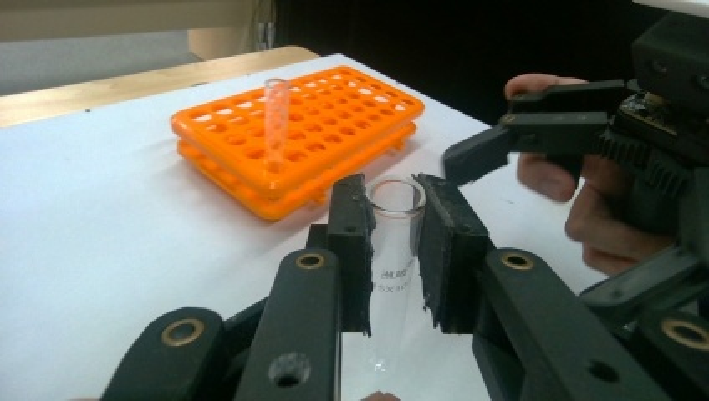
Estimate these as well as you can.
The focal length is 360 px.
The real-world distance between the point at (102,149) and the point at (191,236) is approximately 0.137 m.
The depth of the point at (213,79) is 0.507 m.
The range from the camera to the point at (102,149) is 0.320 m.
